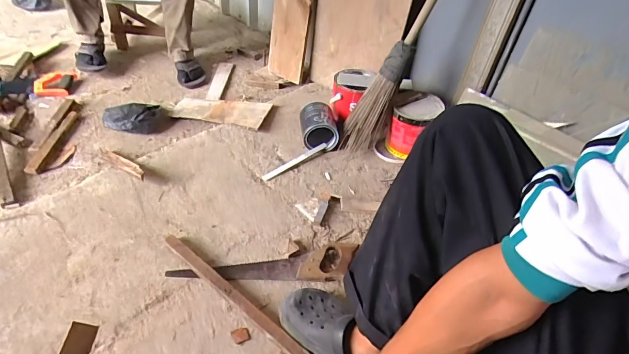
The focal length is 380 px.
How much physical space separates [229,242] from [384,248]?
46.1 cm

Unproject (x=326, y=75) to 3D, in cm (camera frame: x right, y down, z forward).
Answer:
(4.6, -40.6, 151.2)

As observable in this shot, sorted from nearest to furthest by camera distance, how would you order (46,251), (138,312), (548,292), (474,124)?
1. (548,292)
2. (474,124)
3. (138,312)
4. (46,251)

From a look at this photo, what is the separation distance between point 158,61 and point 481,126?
1.440m

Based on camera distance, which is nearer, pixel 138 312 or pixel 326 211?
pixel 138 312

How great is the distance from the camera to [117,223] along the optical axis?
92.7cm

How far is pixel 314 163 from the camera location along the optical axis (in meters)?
1.147

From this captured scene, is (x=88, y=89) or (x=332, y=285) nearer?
(x=332, y=285)

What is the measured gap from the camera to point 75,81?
4.706ft

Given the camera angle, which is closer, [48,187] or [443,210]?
[443,210]

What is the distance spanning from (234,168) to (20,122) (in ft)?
2.544

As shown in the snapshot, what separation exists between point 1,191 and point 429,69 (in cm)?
125.9

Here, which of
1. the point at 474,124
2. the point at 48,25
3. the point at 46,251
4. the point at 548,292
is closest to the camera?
the point at 548,292

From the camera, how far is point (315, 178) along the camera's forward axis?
3.629 ft

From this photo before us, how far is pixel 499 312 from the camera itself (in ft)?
1.219

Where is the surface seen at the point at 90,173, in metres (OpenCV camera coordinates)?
(-0.655, -0.010, 1.108)

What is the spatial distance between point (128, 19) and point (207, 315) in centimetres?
135.8

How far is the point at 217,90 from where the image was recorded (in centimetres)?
144.9

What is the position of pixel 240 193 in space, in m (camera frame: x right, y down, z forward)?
(-0.202, 0.046, 1.034)

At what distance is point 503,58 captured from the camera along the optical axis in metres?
1.049

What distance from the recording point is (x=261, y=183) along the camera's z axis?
106.8 centimetres

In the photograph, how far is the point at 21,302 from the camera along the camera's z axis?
76.9cm

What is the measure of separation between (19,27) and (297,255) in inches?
70.14
